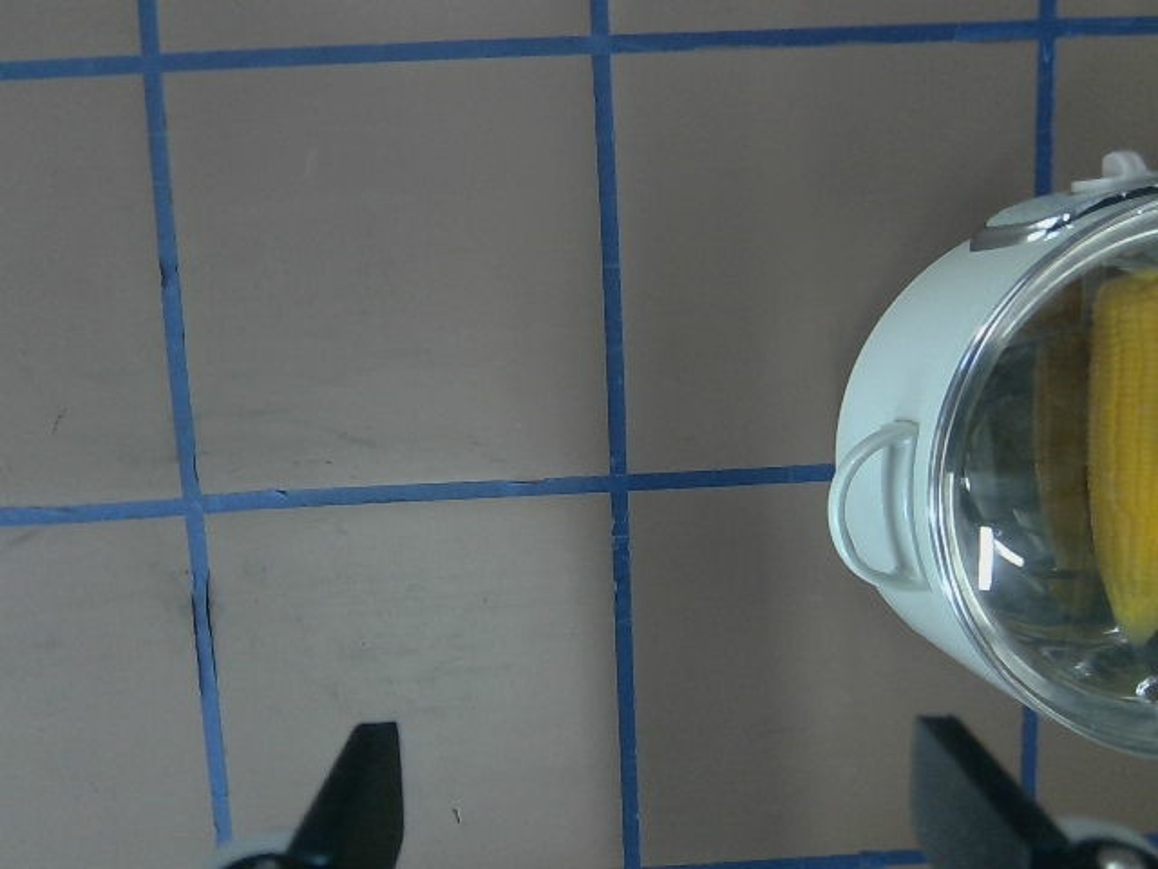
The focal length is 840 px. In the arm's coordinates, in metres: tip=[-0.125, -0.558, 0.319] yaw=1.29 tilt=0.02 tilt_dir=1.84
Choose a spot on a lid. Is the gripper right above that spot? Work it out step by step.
Lid: pixel (1043, 484)
Spot straight below the gripper: (597, 486)
Gap right in the image: about 0.226 m
Gap up in the image: about 0.006 m
Image right, in the arm's axes = (cos(yaw), sin(yaw)) = (cos(1.29), sin(1.29)) = (0.277, 0.961)
Image up, in the arm's axes = (-sin(yaw), cos(yaw)) = (-0.961, 0.277)
Move = gap right * image right + gap up * image up = 0.226 * (0.277, 0.961) + 0.006 * (-0.961, 0.277) = (0.057, 0.219) m
Target = tip + move = (-0.125, -0.558) + (0.057, 0.219) = (-0.068, -0.339) m
Length of the move = sqrt(0.057^2 + 0.219^2) = 0.226 m
Lined up (within 0.02 m)? 0.226 >= 0.02, so no
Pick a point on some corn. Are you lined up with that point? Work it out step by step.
Corn: pixel (1124, 339)
Spot straight below the gripper: (597, 486)
Gap right in the image: about 0.243 m
Gap up in the image: about 0.079 m
Image right, in the arm's axes = (cos(yaw), sin(yaw)) = (cos(1.29), sin(1.29)) = (0.277, 0.961)
Image up, in the arm's axes = (-sin(yaw), cos(yaw)) = (-0.961, 0.277)
Move = gap right * image right + gap up * image up = 0.243 * (0.277, 0.961) + 0.079 * (-0.961, 0.277) = (-0.009, 0.255) m
Target = tip + move = (-0.125, -0.558) + (-0.009, 0.255) = (-0.134, -0.303) m
Length of the move = sqrt((-0.009)^2 + 0.255^2) = 0.255 m
Lined up (within 0.02 m)? 0.255 >= 0.02, so no
